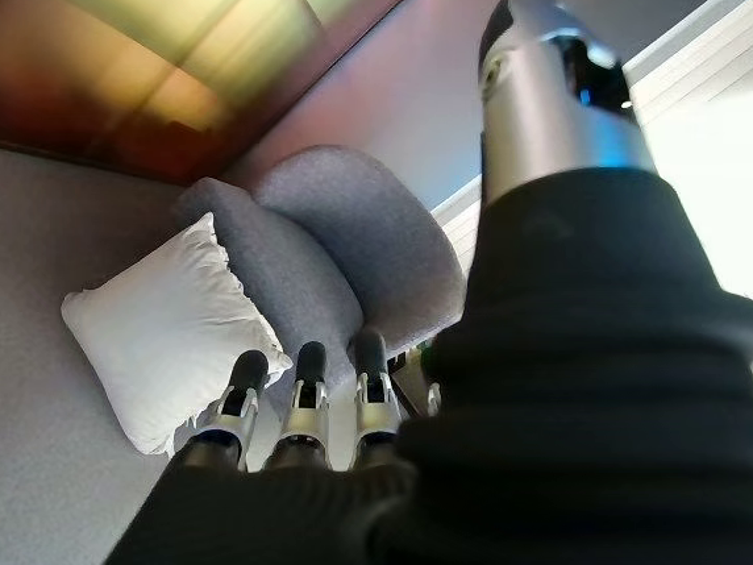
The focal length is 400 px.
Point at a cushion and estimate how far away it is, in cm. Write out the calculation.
Pixel: (169, 329)
Edge pixels: (102, 381), (251, 300)
Span in the image = sqrt((251 - 102)**2 + (381 - 300)**2) = 170 px
Physical span ~ 34.9 cm
Distance from the camera = focal length * physical span / span in the image = 400 * 34.9 / 170 = 82.1 cm
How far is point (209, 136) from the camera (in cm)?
164.4
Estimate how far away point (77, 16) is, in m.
0.949
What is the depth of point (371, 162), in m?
1.449
